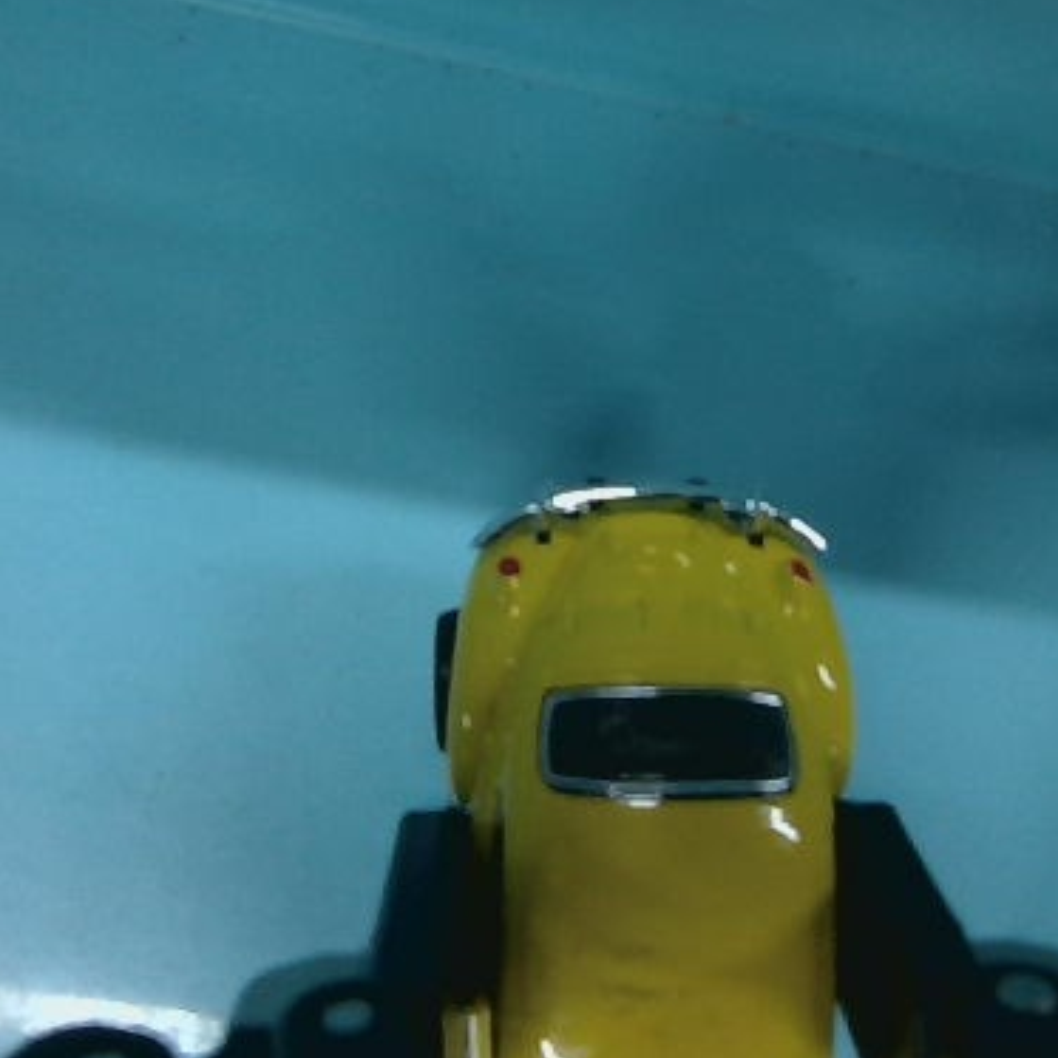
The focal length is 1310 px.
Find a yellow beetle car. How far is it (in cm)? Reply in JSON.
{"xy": [639, 656], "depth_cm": 14.1}
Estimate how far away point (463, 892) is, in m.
0.14
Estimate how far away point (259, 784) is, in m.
0.19
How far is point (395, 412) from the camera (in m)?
0.18
